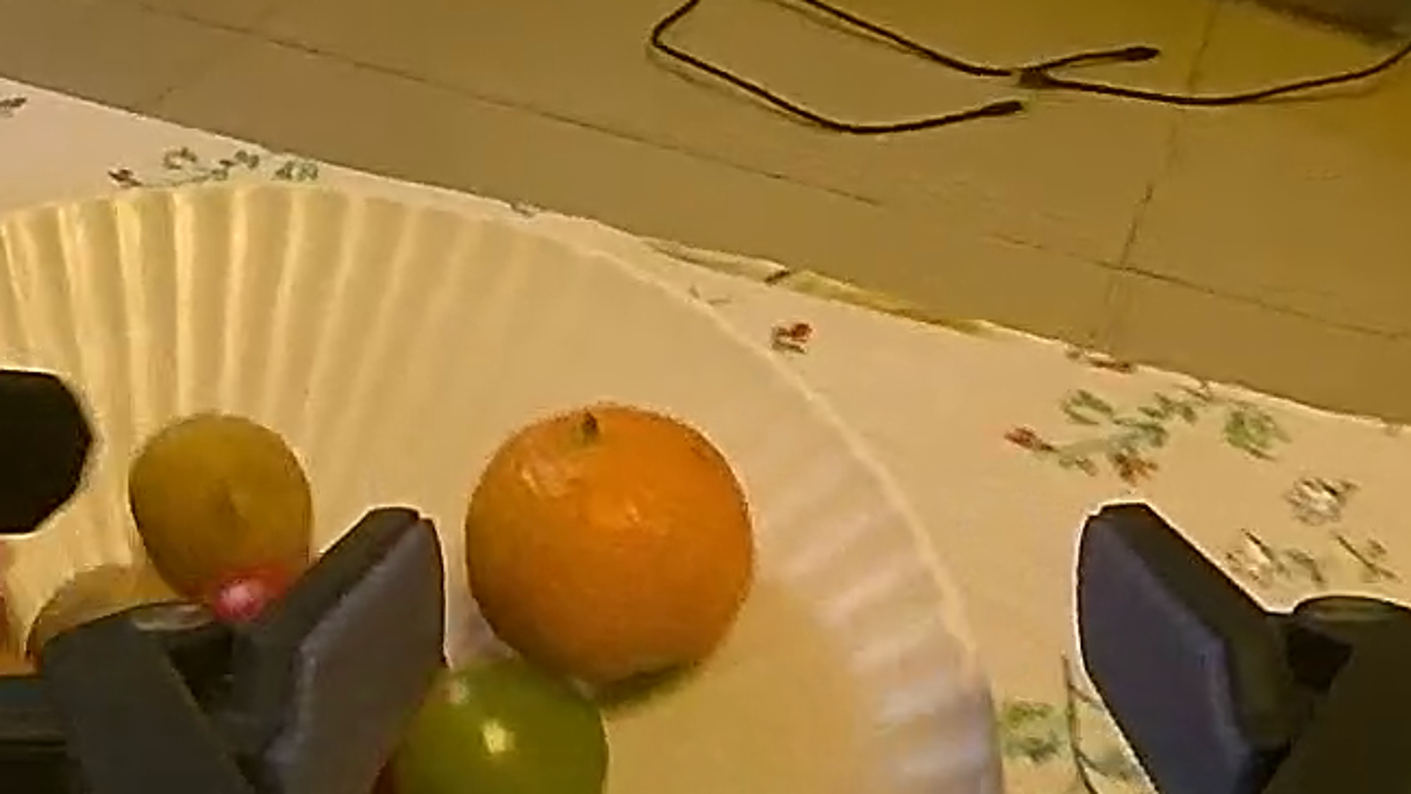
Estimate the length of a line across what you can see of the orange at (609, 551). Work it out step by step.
Physical size ~ 3.4 cm
Opposite edges: (568, 414), (647, 674)
Size in the image = sqrt((647 - 568)**2 + (674 - 414)**2) = 272 px
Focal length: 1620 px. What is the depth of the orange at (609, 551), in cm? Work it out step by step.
Depth = focal length * physical size / size in the image = 1620 * 3.4 / 272 = 20.2 cm
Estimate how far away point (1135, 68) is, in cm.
100.0
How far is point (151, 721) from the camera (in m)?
0.081
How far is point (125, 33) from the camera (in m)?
1.027
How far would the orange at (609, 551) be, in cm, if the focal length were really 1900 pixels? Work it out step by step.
Depth = focal length * physical size / size in the image = 1900 * 3.4 / 272 = 23.8 cm
